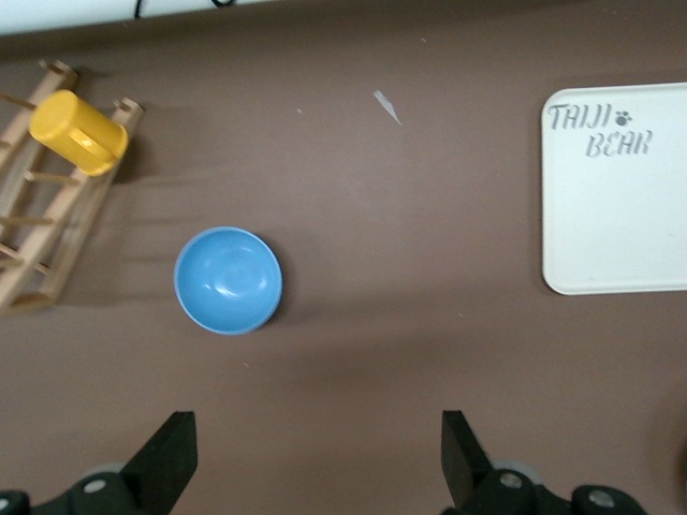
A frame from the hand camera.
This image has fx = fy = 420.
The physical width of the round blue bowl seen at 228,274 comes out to 5.3 inches.
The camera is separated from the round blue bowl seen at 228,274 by 21.7 inches.
